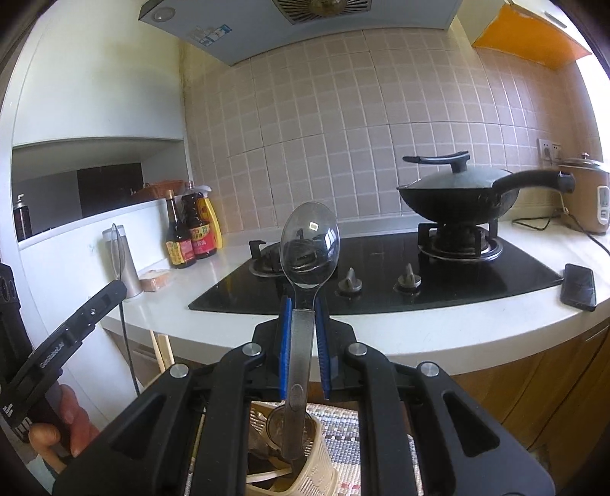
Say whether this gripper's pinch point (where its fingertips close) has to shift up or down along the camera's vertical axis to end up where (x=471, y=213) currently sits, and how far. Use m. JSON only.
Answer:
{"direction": "up", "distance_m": 0.102}

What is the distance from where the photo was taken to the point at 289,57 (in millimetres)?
662

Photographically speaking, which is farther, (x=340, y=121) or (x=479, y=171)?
(x=340, y=121)

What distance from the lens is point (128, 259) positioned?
1.628 ft

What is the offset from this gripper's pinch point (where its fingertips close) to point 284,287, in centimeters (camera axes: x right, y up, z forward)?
(-4.0, -4.0, 32.7)

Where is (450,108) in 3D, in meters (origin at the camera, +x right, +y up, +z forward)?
(0.501, 0.477, 0.582)

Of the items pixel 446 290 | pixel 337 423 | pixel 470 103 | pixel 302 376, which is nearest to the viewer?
pixel 302 376

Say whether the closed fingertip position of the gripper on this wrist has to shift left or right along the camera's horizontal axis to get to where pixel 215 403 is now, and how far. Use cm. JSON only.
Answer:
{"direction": "left", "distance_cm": 2.6}

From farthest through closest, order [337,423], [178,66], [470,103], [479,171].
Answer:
[178,66] > [470,103] > [479,171] > [337,423]

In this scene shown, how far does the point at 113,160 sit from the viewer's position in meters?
0.724

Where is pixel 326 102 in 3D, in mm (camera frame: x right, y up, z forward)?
(77, 500, 695)

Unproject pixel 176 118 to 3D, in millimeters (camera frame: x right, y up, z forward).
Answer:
(-547, 555, 783)

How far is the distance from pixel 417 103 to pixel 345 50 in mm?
320

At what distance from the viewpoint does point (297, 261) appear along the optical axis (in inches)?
4.82

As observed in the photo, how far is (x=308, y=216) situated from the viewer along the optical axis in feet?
0.432

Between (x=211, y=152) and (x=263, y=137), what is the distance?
9.54 inches

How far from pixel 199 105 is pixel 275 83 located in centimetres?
35.6

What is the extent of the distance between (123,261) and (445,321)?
0.699 meters

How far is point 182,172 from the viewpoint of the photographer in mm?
883

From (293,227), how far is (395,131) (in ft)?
2.380

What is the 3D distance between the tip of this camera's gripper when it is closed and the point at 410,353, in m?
0.173

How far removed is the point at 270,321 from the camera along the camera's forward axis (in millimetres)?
99

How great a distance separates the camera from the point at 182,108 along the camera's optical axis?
80.9cm

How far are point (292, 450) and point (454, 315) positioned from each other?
0.274 m

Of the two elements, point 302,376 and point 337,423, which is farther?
point 337,423

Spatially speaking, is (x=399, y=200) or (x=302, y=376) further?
(x=399, y=200)

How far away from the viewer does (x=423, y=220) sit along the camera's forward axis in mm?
706
